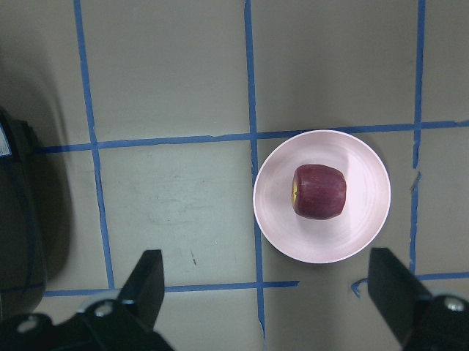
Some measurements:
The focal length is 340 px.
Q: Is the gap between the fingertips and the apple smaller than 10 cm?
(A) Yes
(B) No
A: B
